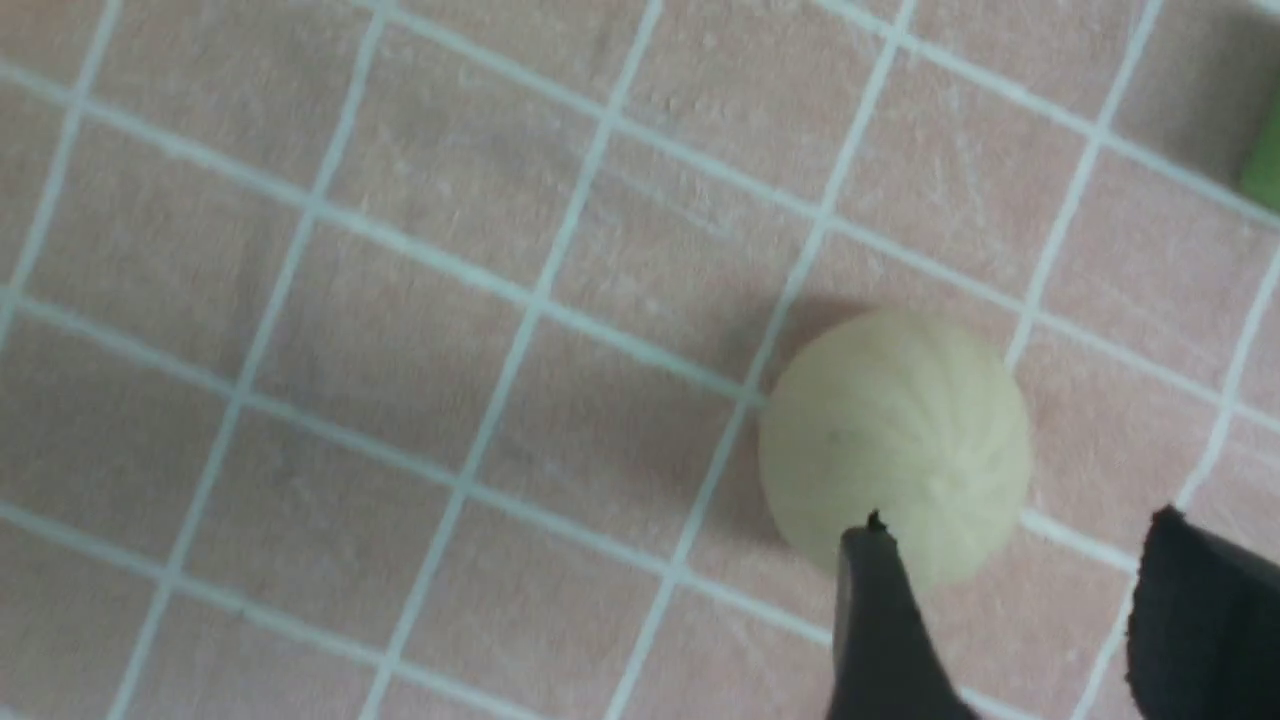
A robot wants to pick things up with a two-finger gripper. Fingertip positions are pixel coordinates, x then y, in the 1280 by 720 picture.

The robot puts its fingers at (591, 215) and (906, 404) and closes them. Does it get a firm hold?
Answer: No

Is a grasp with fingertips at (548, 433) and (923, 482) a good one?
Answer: No

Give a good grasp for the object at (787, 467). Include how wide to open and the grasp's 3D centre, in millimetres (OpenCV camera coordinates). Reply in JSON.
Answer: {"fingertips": [[802, 611], [939, 278]], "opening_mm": 77, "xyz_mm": [45, 15, 194]}

